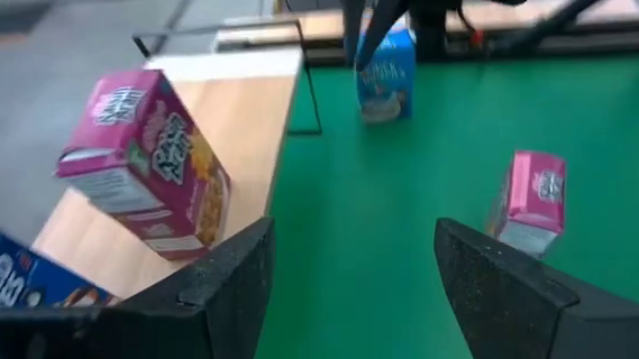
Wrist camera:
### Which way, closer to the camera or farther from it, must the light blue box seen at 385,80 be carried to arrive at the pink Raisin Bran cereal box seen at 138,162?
closer

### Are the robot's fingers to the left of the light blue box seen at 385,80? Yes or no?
Yes

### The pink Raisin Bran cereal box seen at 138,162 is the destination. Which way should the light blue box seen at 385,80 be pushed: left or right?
left

